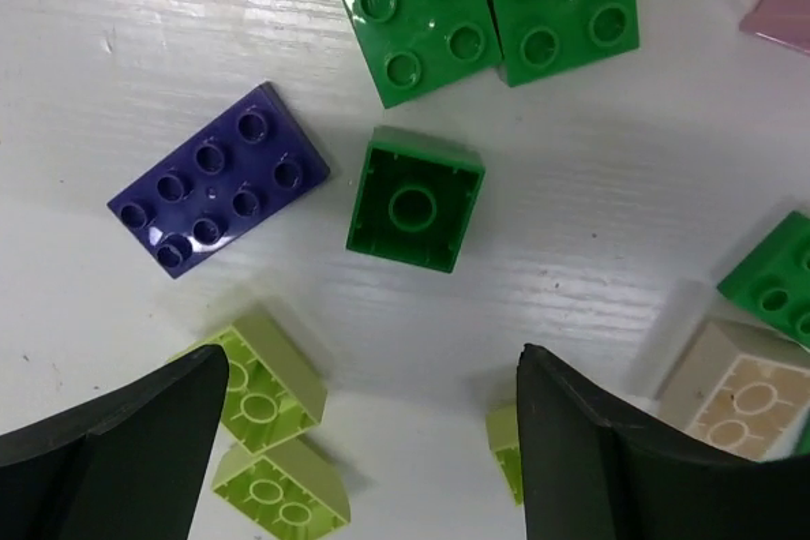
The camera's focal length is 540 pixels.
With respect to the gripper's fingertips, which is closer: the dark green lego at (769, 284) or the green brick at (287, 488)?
the green brick
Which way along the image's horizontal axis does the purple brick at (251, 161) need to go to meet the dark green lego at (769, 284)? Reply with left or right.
right
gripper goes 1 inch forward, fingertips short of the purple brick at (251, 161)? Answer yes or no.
yes
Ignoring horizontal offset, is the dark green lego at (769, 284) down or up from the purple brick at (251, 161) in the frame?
down
